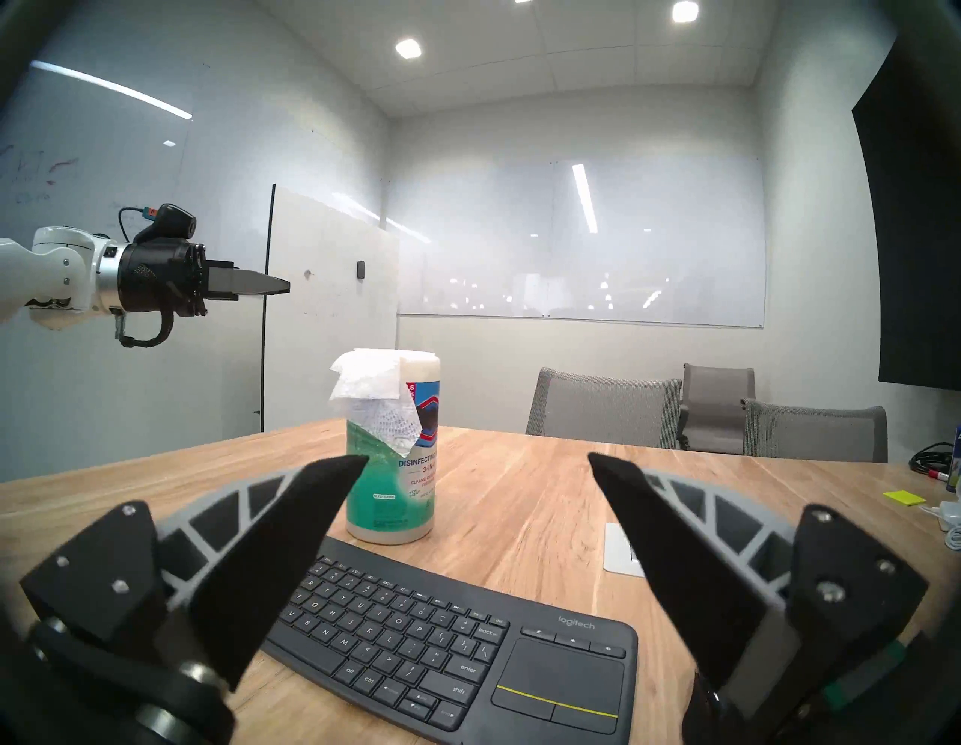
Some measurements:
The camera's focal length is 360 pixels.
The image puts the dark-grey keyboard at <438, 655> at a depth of 22.3 cm.
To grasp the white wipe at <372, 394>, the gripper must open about 7.5 cm.
